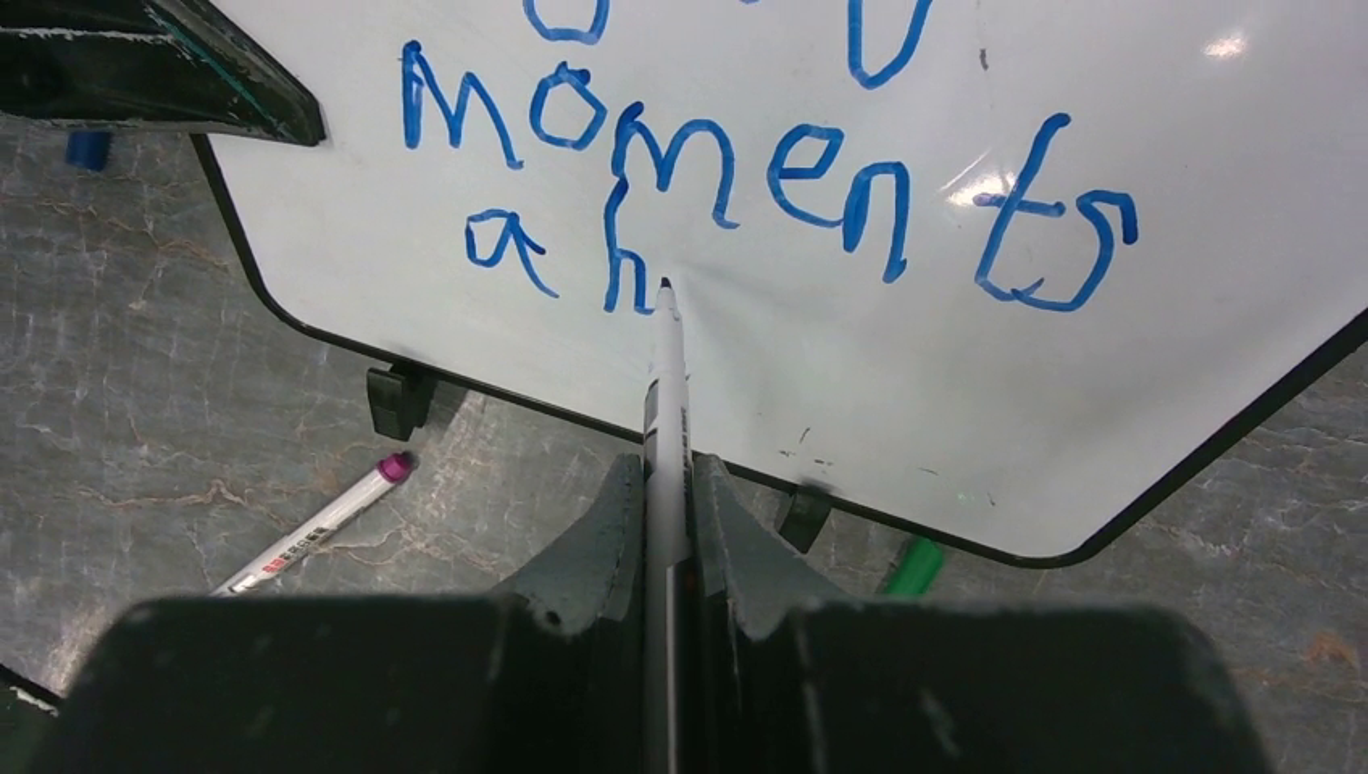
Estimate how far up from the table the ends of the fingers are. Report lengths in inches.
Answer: 4.7 in
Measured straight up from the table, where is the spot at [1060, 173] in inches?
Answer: 4.7 in
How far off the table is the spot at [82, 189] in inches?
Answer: 0.0 in
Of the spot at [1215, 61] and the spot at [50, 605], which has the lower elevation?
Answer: the spot at [50, 605]
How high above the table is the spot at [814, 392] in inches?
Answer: 2.3 in
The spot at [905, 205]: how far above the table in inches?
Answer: 4.2 in
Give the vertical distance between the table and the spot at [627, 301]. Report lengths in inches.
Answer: 2.6 in
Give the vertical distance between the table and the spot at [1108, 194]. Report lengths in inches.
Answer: 4.6 in
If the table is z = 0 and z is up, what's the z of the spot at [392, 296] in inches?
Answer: 1.8 in
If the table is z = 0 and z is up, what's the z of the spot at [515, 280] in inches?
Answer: 2.4 in
